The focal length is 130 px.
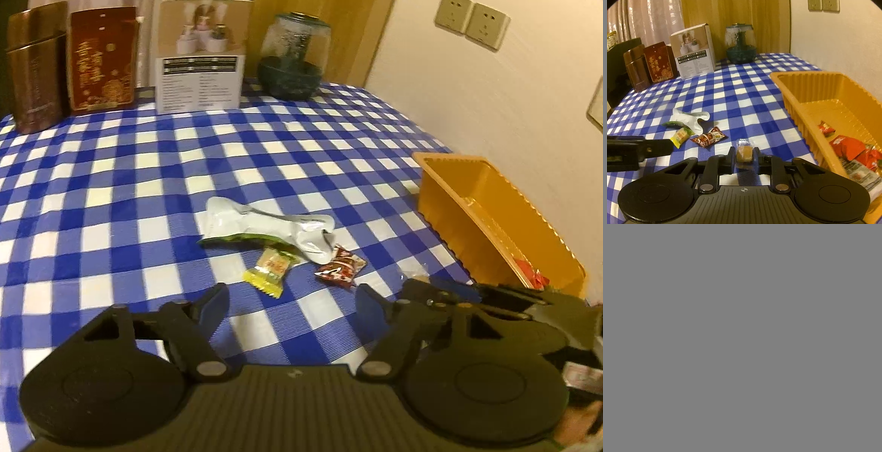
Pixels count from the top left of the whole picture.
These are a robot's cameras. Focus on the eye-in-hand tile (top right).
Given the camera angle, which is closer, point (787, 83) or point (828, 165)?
point (828, 165)

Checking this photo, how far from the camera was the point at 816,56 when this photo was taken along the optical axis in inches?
16.75

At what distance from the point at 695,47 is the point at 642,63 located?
0.840ft

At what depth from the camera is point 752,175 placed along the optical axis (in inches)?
6.14

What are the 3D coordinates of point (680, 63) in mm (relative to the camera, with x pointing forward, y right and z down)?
(397, -230, -202)

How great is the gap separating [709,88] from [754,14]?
422 mm

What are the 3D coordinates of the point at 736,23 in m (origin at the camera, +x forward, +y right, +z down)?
(0.456, -0.030, -0.427)

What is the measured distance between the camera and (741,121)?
0.234 metres

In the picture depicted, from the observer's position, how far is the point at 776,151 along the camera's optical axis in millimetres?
180

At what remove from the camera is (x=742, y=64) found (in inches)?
18.81

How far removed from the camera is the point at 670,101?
0.323 m

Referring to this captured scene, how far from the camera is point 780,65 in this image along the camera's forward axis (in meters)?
0.448

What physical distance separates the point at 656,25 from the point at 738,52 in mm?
1252

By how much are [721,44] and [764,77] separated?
29.8 centimetres

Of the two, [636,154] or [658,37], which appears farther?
[658,37]

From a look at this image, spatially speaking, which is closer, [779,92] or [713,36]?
[779,92]

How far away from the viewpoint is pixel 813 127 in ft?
0.400

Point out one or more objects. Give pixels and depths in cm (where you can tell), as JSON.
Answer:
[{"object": "clear wrapper", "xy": [744, 152]}, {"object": "yellow candy", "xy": [680, 137], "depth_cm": 20.7}, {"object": "white carton", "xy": [693, 50], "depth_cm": 37.5}, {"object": "red-brown candy", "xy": [708, 138], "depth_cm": 19.1}, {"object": "orange tray", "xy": [796, 110], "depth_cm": 14.9}, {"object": "crumpled white-and-green wrapper", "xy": [689, 119], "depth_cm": 21.9}]
